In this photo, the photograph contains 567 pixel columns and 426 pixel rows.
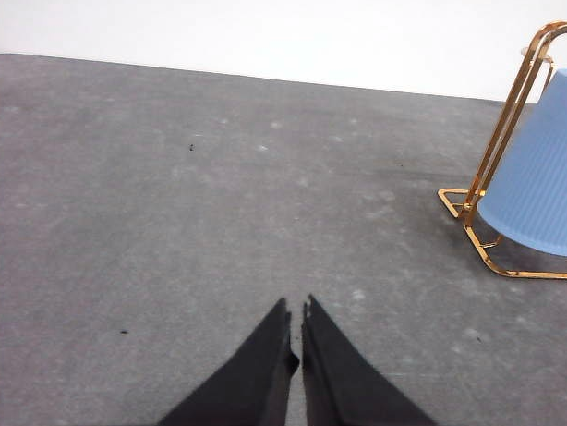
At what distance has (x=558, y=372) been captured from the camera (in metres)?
0.254

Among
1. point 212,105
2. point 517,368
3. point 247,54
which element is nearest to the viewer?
point 517,368

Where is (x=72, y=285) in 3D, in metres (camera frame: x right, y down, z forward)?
(-0.136, 0.046, 0.276)

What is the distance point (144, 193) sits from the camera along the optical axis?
374 millimetres

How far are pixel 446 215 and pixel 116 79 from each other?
19.34 inches

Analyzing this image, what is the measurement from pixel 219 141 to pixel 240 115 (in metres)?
0.087

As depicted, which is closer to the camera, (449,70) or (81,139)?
(81,139)

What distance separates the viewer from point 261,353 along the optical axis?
0.303 feet

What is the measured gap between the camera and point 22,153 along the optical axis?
0.409 m

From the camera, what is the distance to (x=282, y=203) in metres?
0.382

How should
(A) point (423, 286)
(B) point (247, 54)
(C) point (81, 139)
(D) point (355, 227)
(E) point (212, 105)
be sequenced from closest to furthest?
1. (A) point (423, 286)
2. (D) point (355, 227)
3. (C) point (81, 139)
4. (E) point (212, 105)
5. (B) point (247, 54)

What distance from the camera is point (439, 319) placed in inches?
11.12

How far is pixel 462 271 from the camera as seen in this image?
0.327m

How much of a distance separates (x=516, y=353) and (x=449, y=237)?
12.1cm

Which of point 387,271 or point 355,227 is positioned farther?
point 355,227

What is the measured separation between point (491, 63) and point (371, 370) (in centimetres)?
73.5

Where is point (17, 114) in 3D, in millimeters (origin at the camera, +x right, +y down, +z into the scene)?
(-298, -111, 481)

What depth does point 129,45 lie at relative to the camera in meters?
0.664

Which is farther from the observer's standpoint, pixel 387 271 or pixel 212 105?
pixel 212 105

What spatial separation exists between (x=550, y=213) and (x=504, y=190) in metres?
0.035

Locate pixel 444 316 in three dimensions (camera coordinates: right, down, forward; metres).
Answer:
(0.110, 0.071, 0.286)

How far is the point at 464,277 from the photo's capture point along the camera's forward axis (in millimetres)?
321

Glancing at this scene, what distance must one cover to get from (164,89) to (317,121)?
0.731 feet
